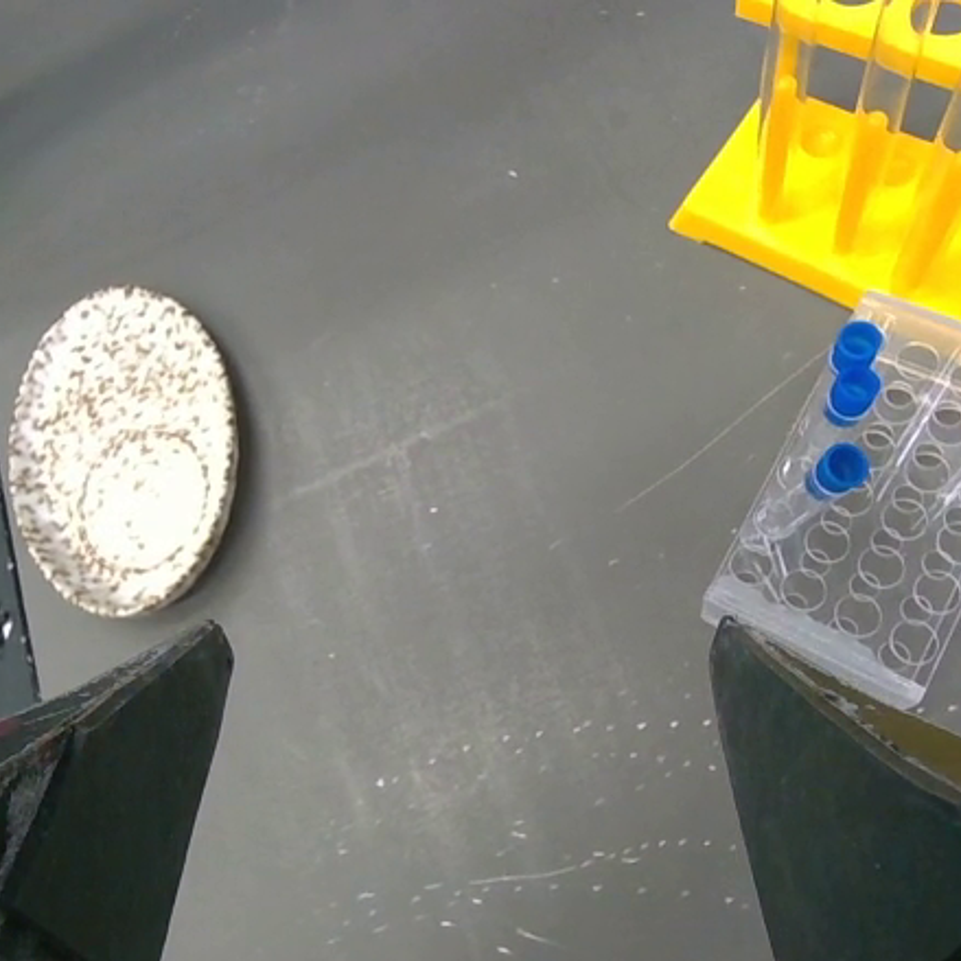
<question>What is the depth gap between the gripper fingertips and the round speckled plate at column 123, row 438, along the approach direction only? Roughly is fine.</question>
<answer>Close to 21 cm.</answer>
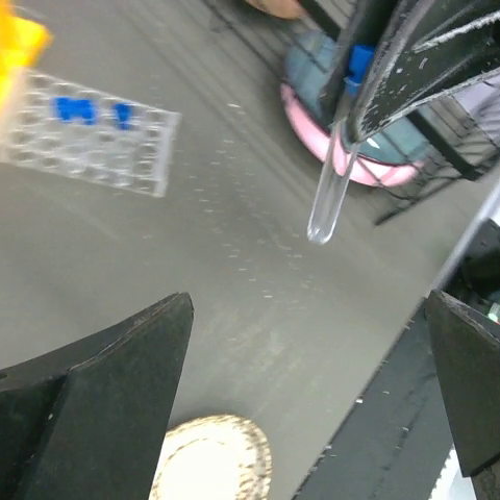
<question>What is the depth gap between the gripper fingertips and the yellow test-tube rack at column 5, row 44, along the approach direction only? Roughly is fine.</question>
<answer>Close to 28 cm.</answer>
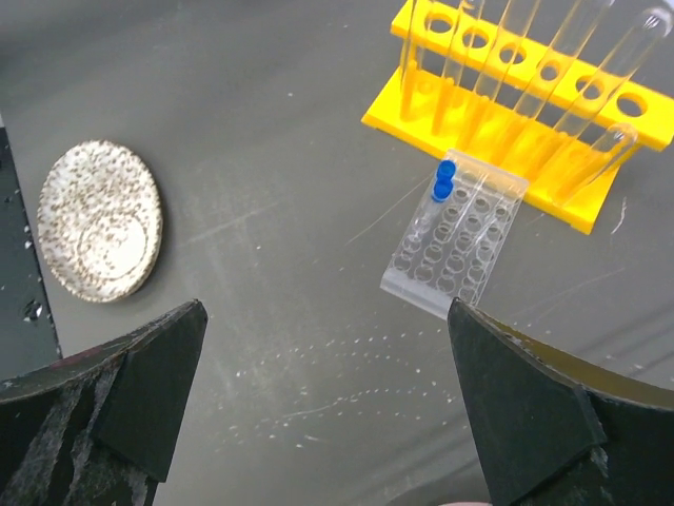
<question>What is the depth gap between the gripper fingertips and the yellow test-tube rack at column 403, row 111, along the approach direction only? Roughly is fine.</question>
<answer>Close to 27 cm.</answer>
